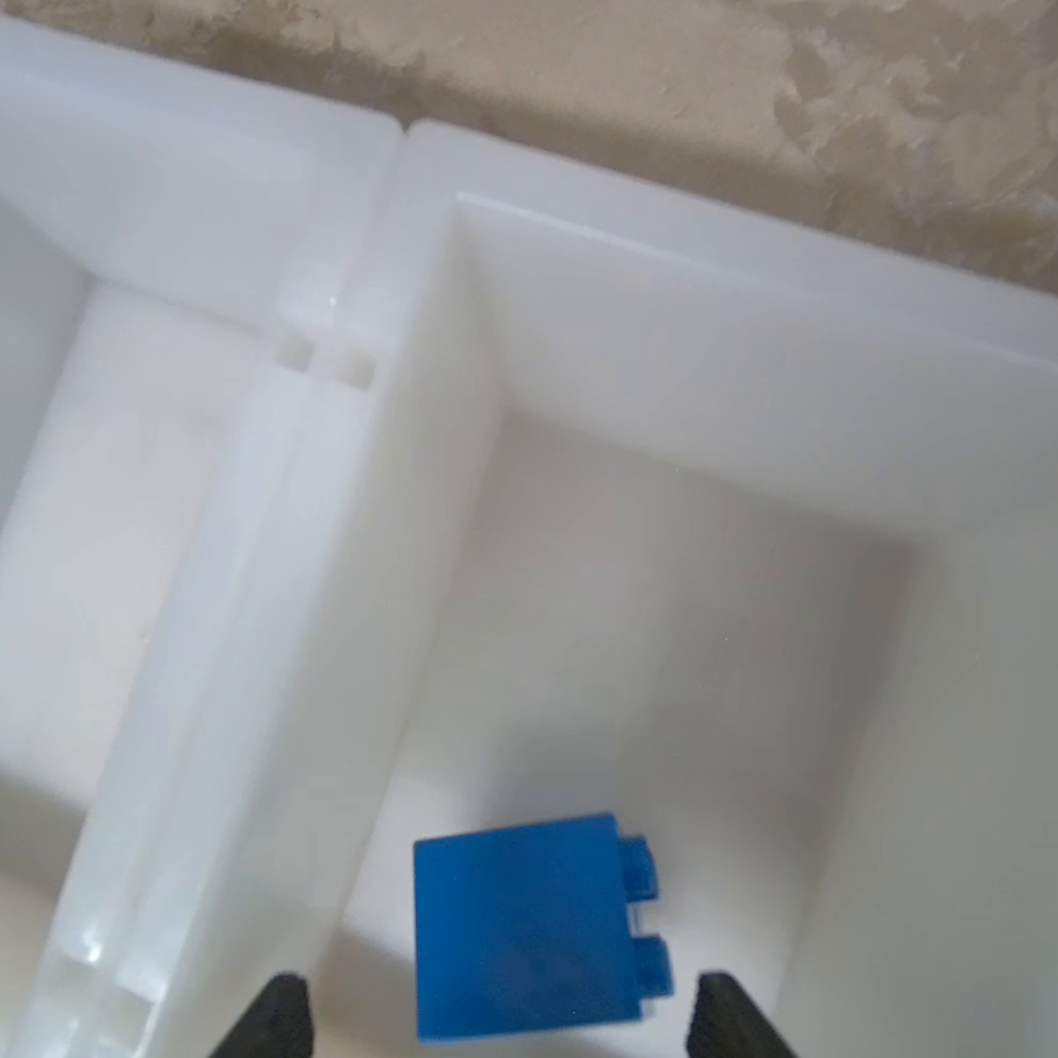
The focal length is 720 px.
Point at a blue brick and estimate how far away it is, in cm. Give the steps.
Position in the image: (524, 925)
Edges: (414, 940), (635, 916)
Size in pixels = √((635 - 414)² + (940 - 916)²) = 222 px
Actual size ≈ 4.0 cm
Depth = focal length × actual size / size in pixels = 720 × 4.0 / 222 = 13.0 cm
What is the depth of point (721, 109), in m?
0.183
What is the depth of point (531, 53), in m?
0.190
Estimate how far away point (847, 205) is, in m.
0.176
